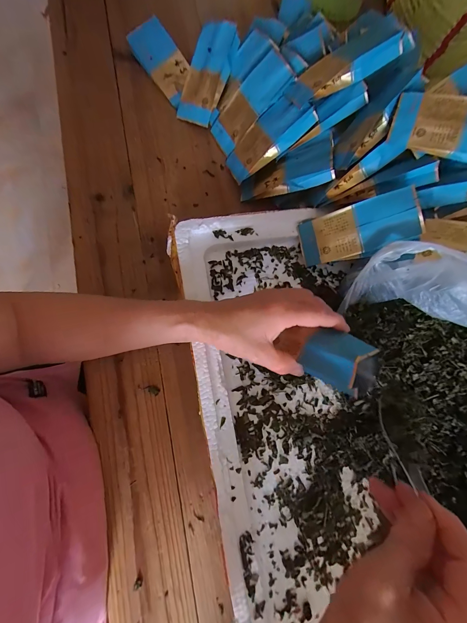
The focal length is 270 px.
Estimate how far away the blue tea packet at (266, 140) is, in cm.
37.8
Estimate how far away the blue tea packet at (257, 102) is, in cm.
37.9
